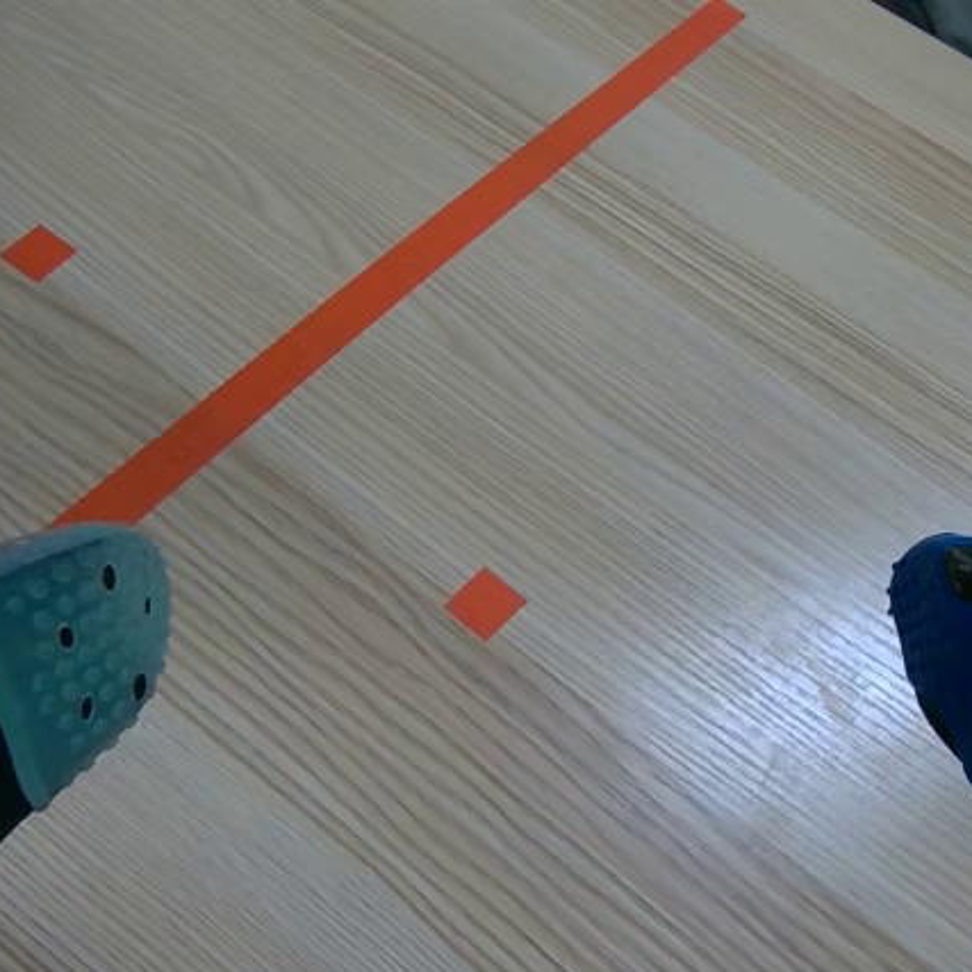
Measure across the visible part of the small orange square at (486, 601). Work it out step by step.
Actual size ≈ 1.9 cm
Endpoints: (465, 623), (505, 583)
Apparent size = √((505 - 465)² + (623 - 583)²) = 57 px
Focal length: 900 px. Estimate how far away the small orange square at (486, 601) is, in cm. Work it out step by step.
Depth = focal length · actual size / apparent size = 900 · 1.9 / 57 = 30.0 cm
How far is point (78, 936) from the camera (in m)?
0.241
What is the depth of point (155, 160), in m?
0.356
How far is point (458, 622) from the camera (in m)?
0.295
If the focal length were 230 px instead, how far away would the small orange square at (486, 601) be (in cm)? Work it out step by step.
Depth = focal length · actual size / apparent size = 230 · 1.9 / 57 = 7.7 cm
